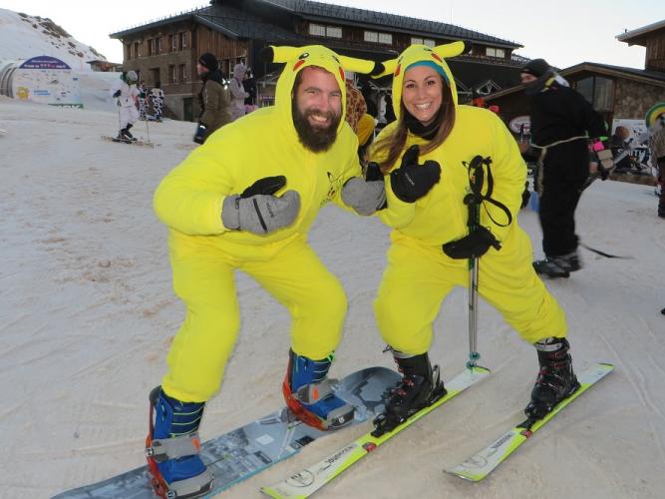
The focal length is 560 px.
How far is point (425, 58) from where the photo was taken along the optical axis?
107 inches

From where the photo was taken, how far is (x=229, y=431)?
296cm

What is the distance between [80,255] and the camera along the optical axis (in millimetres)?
5724

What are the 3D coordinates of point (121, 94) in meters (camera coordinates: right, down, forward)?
(-5.05, -3.71, 13.27)

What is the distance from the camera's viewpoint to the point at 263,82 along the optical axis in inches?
1058

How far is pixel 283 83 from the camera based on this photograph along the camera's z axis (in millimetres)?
2595

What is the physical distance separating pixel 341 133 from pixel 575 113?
11.6ft

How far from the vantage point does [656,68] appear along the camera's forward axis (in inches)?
762

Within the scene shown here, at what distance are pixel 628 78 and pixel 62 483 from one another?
1869 centimetres

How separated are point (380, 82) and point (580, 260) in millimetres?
21874

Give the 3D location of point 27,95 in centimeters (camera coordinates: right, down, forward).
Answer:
(-1322, -668, 2400)

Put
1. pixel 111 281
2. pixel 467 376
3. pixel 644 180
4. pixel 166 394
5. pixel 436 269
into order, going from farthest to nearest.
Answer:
pixel 644 180
pixel 111 281
pixel 467 376
pixel 436 269
pixel 166 394

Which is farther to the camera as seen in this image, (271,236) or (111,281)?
(111,281)

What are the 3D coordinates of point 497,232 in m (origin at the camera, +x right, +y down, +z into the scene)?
(0.84, -0.09, 2.87)

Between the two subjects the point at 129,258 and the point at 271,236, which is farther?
the point at 129,258

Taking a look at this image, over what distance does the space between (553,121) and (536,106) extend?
279mm

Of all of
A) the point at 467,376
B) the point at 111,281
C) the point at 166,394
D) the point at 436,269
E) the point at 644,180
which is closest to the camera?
the point at 166,394

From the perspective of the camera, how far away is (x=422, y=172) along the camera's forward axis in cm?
249

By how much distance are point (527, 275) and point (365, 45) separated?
110 feet

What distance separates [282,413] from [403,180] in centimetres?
148

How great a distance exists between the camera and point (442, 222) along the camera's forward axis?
281 cm

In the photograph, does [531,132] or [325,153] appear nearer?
[325,153]

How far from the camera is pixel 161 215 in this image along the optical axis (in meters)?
2.33
